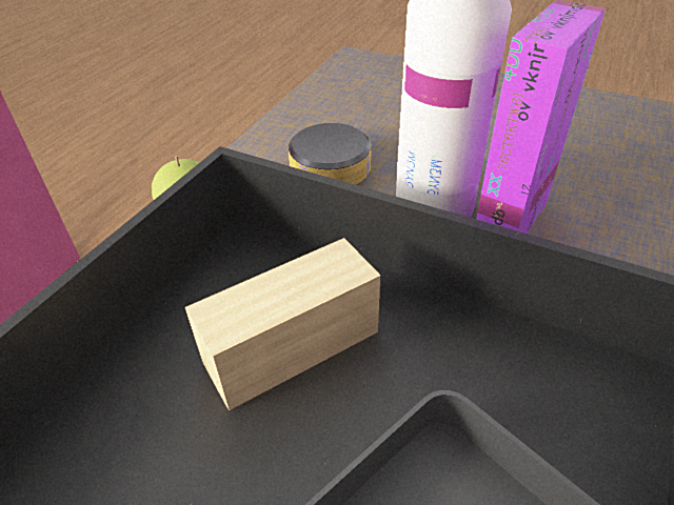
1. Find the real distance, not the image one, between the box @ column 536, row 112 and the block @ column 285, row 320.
0.229 m.
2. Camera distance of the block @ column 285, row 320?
0.344 m.
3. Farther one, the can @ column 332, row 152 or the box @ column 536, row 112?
The can.
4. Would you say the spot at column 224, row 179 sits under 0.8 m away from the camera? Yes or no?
Yes.
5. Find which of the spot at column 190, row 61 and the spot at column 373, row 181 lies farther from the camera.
The spot at column 190, row 61.
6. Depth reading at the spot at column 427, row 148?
0.449 m.
